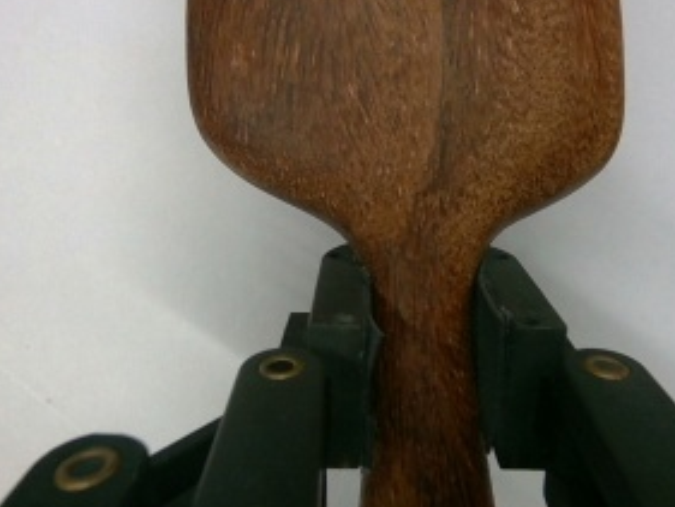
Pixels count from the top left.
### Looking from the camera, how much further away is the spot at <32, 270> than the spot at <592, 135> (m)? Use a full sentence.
The additional distance from the camera to the spot at <32, 270>, beyond the spot at <592, 135>, is 0.081 meters.

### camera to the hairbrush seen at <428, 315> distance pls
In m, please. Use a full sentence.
Relative to the camera, the hairbrush seen at <428, 315> sits at a depth of 0.074 meters.

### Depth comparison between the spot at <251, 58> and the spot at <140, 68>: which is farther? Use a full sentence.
Between the spot at <140, 68> and the spot at <251, 58>, the one that lies farther from the camera is the spot at <140, 68>.

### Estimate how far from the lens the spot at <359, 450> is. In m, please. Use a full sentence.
From the viewpoint of this photo, the spot at <359, 450> is 0.068 meters away.

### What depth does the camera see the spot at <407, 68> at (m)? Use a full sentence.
Looking through the camera, the spot at <407, 68> is about 0.077 meters away.

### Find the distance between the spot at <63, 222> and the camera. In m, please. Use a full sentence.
From the viewpoint of this photo, the spot at <63, 222> is 0.161 meters away.

